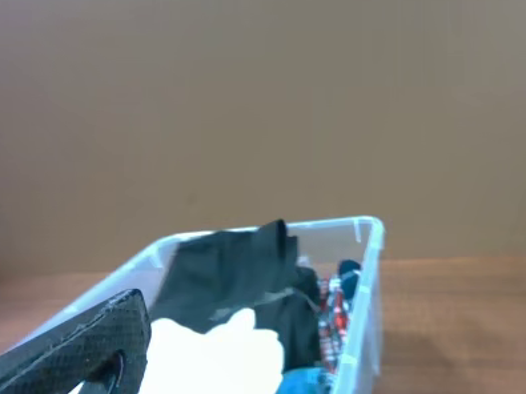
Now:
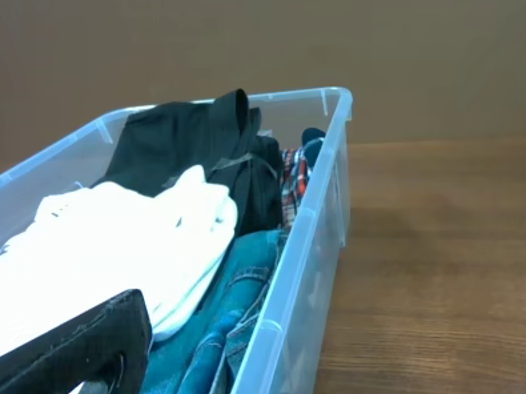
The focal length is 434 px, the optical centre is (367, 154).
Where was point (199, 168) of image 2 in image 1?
[249, 311]
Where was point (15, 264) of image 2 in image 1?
out of view
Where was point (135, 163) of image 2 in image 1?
[182, 290]
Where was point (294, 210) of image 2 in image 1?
[331, 345]
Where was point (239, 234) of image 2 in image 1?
[283, 375]
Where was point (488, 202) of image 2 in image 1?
[519, 327]
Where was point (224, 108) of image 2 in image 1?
[266, 237]
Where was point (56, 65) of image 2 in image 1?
[112, 188]
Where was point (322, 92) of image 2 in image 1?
[355, 221]
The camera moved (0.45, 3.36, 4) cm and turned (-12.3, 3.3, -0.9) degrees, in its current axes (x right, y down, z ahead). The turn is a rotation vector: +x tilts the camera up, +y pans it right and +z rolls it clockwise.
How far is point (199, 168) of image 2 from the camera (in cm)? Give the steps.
In image 1: (249, 311)
Lens distortion: small
Corrected for the turn = (249, 311) rotated by (12.3, -3.3, 0.9) degrees = (227, 212)
Parallax in y = 212 - 168 = 44 px
Pixels from centre = 212 - 154 = 58 px
Depth = (focal length × move down - pixels from centre × move ahead) / parallax = (434 × 3.36 - 58 × 4) / 44 = (1458.24 - 232) / 44 = 1226.24 / 44 = 27.9 cm
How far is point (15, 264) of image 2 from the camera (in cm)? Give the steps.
In image 1: out of view, so can't triangulate
Estimated depth ≈ 24.5 cm
